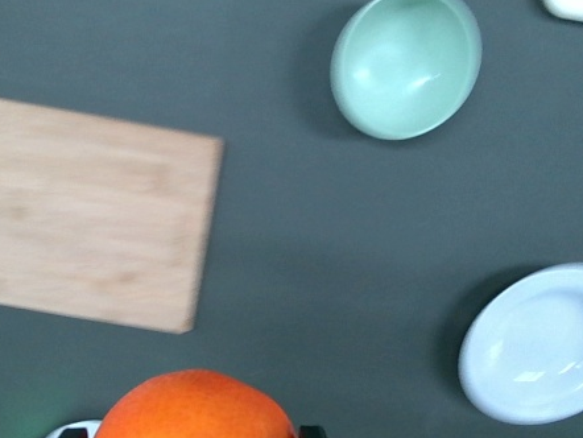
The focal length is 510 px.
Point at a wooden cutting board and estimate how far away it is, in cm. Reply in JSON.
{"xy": [69, 213], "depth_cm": 57.8}
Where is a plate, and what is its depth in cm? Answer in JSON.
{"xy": [558, 338], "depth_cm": 64.4}
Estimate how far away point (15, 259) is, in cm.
60.1
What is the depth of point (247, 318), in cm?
64.0
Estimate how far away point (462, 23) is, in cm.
47.3
